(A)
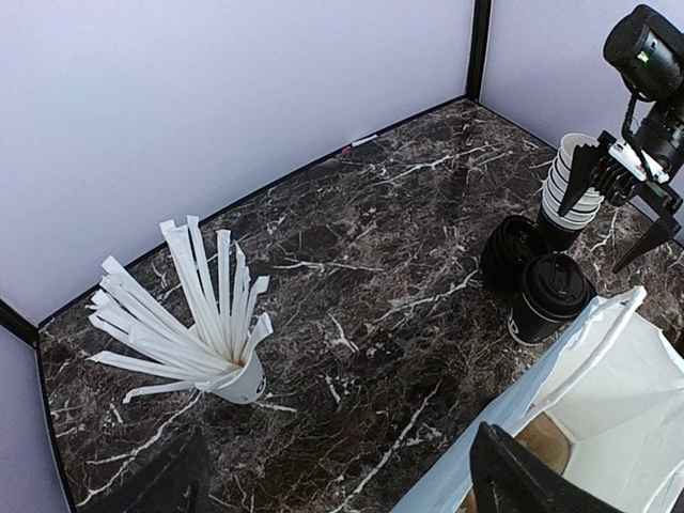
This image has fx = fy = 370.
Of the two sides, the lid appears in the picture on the right.
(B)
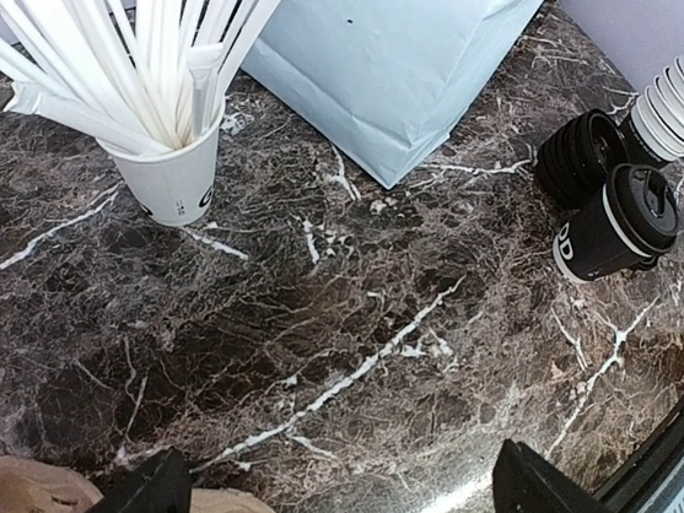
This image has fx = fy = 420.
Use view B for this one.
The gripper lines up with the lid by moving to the right.
